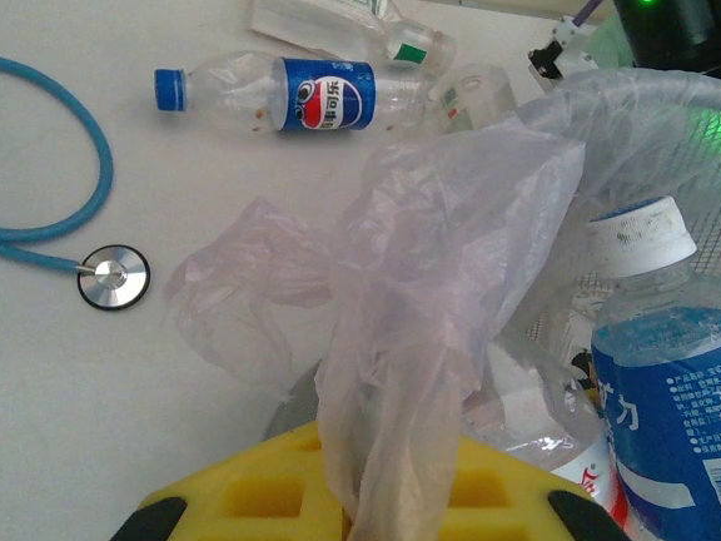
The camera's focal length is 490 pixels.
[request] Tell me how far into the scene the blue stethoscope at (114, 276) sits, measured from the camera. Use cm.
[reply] 33.1
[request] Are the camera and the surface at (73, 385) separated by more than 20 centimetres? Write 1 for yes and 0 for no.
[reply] 1
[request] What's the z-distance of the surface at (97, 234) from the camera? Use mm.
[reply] 341
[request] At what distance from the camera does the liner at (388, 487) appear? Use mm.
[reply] 60
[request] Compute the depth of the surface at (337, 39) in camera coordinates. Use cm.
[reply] 45.9
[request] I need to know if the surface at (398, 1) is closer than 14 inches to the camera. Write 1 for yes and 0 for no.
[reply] 0
